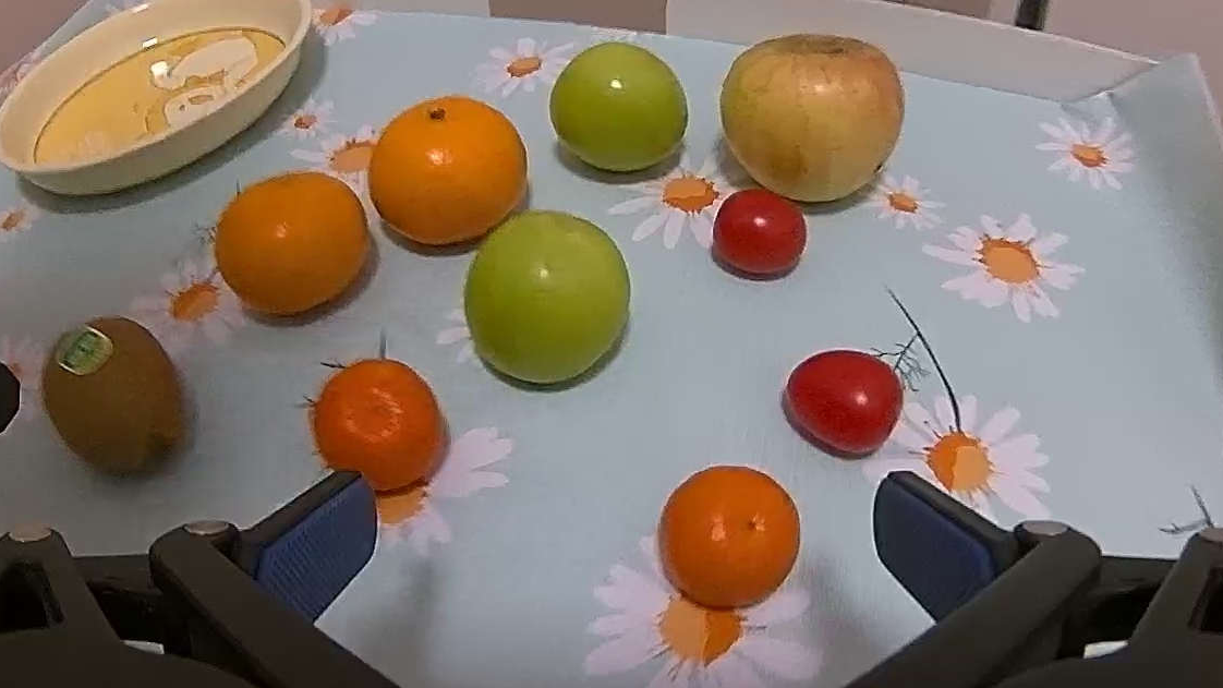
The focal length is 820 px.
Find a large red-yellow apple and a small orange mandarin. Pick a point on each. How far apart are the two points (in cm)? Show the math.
Large red-yellow apple: at (811, 110), depth ≈ 28.7 cm
Small orange mandarin: at (731, 529), depth ≈ 19.7 cm
Gap in the image plane ≈ 13.2 cm
Depth gap = 28.7 - 19.7 = 9.0 cm
Distance = sqrt(gap in the image plane^2 + depth gap^2) = sqrt(13.2^2 + 9.0^2) = 16.0 cm
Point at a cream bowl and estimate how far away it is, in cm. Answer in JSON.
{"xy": [271, 7], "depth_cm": 44.3}
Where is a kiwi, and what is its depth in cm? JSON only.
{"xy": [114, 396], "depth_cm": 22.5}
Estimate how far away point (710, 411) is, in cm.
25.7
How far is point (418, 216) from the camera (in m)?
0.294
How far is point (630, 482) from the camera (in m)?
0.239
